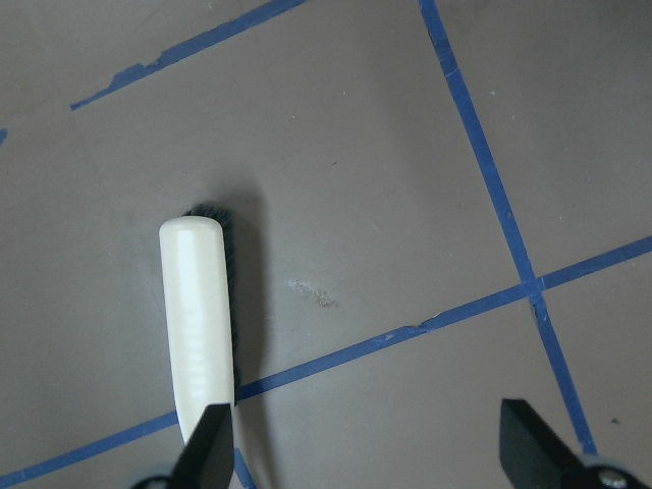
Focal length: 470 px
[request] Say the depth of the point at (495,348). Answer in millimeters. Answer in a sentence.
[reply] The point at (495,348) has a depth from the camera of 322 millimeters.
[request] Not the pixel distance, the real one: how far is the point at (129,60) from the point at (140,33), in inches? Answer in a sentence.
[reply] The direct distance between the point at (129,60) and the point at (140,33) works out to 0.7 inches.
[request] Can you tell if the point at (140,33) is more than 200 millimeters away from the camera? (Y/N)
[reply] Y
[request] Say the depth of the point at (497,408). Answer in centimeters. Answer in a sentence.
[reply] The z-distance from the camera to the point at (497,408) is 32.8 centimeters.
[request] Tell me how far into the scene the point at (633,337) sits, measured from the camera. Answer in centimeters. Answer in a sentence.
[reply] The distance between the lens and the point at (633,337) is 31.5 centimeters.
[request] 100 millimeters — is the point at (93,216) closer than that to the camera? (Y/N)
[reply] N
